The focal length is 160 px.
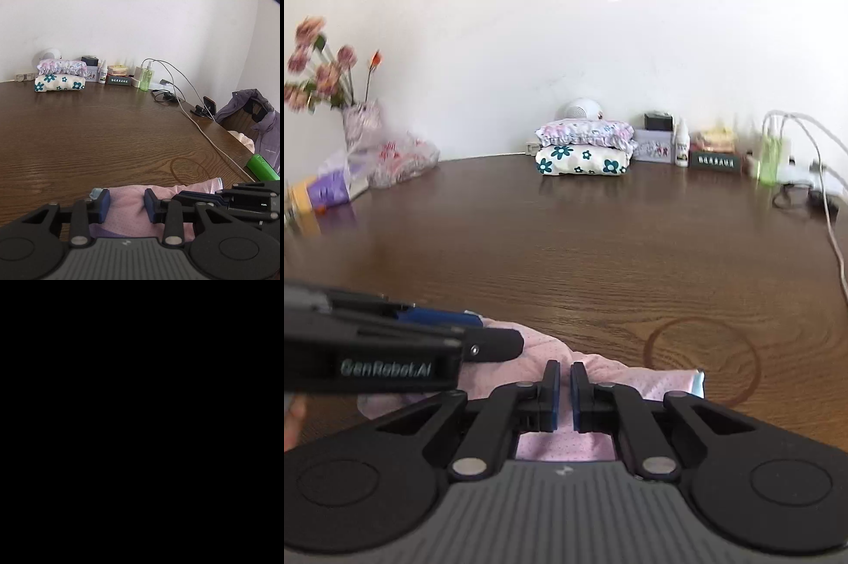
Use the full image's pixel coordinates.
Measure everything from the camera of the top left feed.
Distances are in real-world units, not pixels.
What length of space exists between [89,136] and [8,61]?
56.7 centimetres

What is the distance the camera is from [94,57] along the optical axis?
0.57 m

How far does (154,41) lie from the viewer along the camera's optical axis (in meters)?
0.68

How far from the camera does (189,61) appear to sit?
82.2cm

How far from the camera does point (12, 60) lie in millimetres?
436

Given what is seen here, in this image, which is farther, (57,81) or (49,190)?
(57,81)

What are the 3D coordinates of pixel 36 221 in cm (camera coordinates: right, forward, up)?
(-5.7, 6.7, -4.4)

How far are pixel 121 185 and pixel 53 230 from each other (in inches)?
5.14

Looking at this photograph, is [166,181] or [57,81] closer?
[166,181]

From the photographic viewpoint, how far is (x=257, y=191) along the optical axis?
5.20 inches

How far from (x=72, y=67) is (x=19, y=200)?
15.34 inches

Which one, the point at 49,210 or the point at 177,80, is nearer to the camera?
the point at 49,210

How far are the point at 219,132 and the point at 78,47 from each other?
0.62m

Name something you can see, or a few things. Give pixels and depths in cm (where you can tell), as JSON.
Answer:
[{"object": "brown wooden table", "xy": [84, 140], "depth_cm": 25.2}, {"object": "purple jacket", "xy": [267, 133]}, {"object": "white cable", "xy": [202, 133]}, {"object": "pink garment", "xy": [202, 187], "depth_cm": 19.5}]

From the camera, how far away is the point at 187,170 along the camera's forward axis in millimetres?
257

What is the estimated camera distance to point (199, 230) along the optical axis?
0.240 feet

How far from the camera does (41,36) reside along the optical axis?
17.65 inches

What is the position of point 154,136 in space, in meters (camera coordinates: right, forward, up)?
(0.029, 0.324, 0.006)
